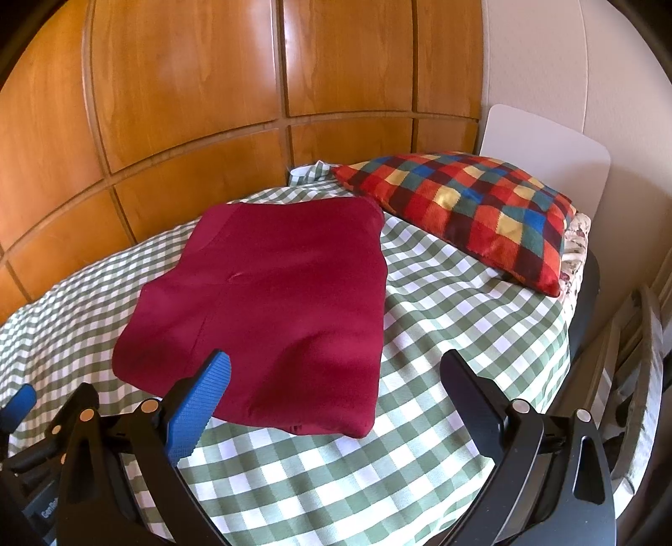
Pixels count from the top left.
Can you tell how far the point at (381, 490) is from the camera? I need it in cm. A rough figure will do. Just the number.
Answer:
13
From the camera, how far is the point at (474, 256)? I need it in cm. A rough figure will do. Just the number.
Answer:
30
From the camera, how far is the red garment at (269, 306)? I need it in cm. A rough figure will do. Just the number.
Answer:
18
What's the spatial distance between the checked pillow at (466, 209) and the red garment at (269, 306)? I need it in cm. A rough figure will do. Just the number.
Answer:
29
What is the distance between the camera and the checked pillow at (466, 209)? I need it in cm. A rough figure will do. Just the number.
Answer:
32
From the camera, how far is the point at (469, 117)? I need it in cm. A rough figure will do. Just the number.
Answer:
73
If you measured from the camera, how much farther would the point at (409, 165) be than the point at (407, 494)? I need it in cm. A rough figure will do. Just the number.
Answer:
31
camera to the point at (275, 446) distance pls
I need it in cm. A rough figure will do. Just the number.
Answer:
16
